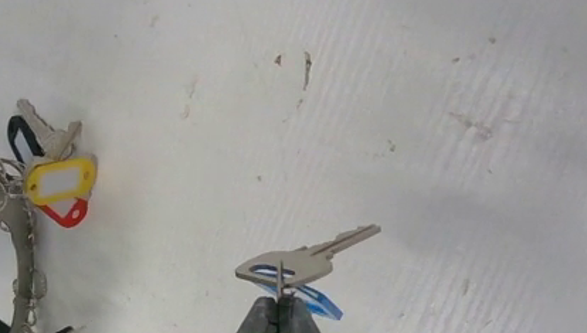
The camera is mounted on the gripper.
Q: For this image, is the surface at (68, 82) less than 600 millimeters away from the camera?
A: Yep.
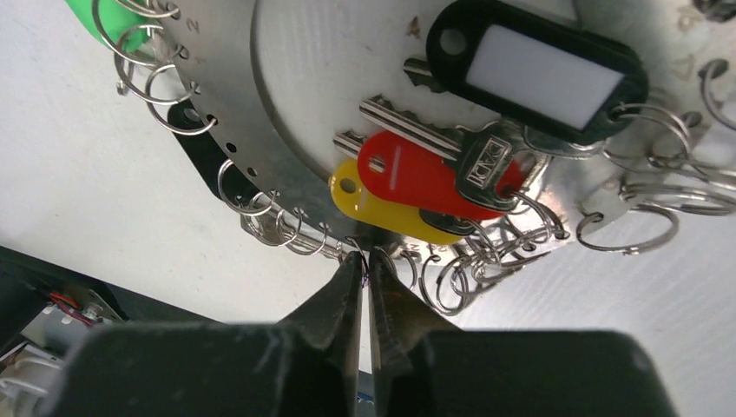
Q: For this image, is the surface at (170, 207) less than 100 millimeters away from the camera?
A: Nope.
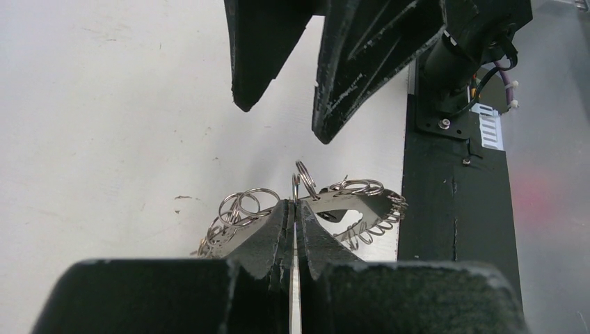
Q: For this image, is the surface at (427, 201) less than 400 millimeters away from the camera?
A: Yep.
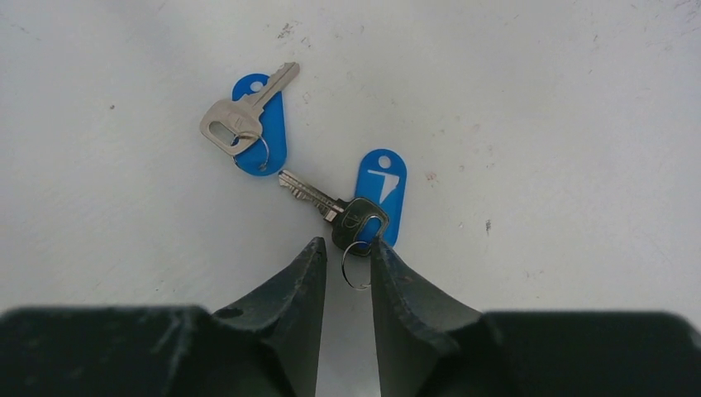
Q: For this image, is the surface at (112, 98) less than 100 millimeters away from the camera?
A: Nope.
